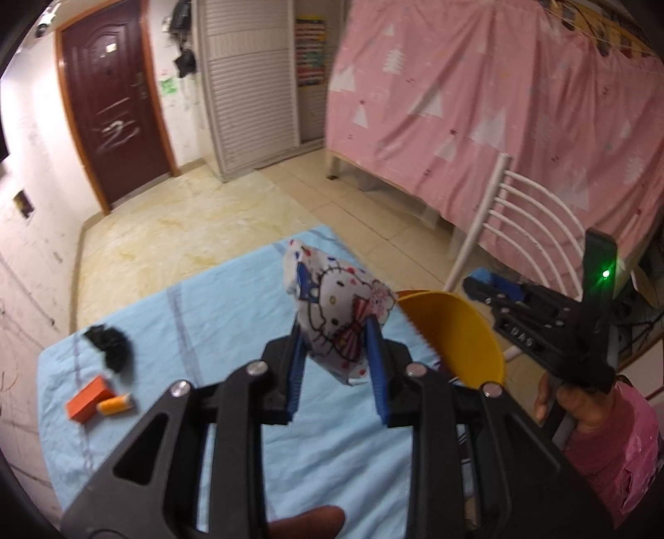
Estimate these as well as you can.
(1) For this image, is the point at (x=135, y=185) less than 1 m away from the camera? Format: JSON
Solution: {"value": false}
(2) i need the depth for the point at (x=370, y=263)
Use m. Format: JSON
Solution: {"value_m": 1.36}
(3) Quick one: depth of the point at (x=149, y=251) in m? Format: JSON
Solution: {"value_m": 1.39}
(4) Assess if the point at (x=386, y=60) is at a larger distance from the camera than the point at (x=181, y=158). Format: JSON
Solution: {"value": false}
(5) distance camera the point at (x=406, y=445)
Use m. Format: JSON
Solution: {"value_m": 0.18}
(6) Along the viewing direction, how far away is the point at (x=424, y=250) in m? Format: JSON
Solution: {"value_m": 1.43}
